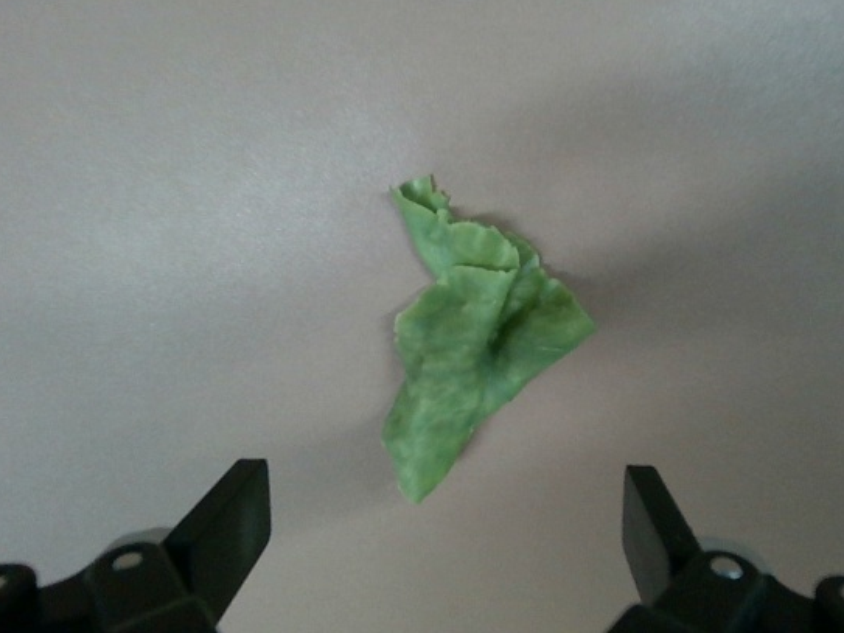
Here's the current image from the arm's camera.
**Is the separation between the lettuce seen at (476, 336) and the tool tip below 0.18 m? (yes/no)**
yes

